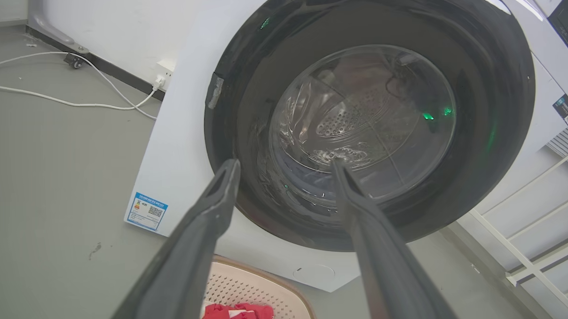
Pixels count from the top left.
**How much further from the camera does the spot at [52, 241] appear to be than the spot at [415, 120]? Use millimetres. Just the number.**
73

**Estimate depth: the spot at [128, 42]. Use millimetres. Just the number.**
878

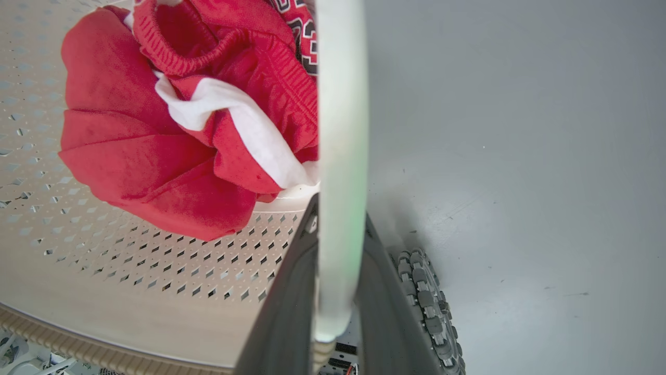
**How much further from the camera does the spot at [394, 220] appear to be than the spot at [521, 80]? Use millimetres. Just the number.**
113

**Estimate depth: the spot at [538, 120]. Use millimetres. Just the number.**
375

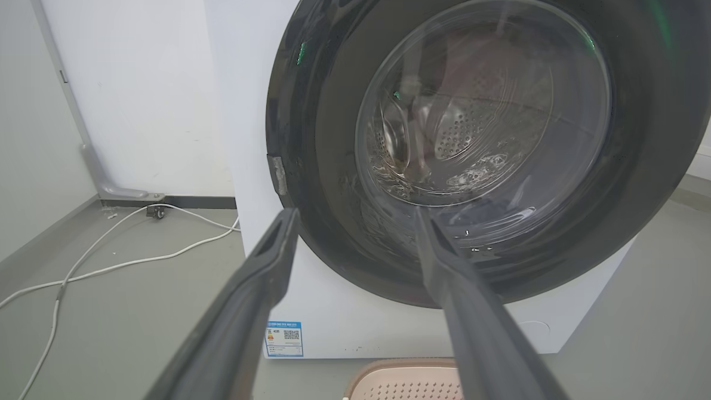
**How much further from the camera does the spot at [163, 295] appear to be than the spot at [629, 360]? Use millimetres. Just the number.**
159

**Estimate depth: the spot at [208, 148]. Use millimetres. Just the number.**
980

